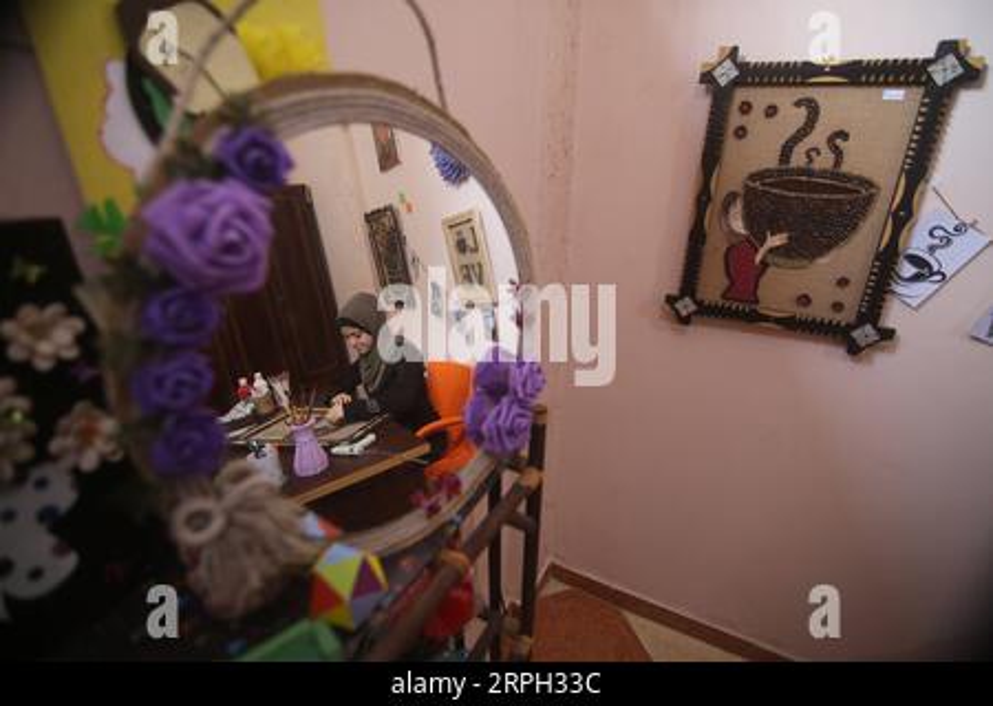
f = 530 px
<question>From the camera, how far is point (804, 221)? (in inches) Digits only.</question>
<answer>43.9</answer>
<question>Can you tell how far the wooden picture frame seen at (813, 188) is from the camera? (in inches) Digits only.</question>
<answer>42.9</answer>
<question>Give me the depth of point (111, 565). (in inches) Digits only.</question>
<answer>23.5</answer>
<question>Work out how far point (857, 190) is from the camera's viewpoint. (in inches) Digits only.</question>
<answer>41.7</answer>
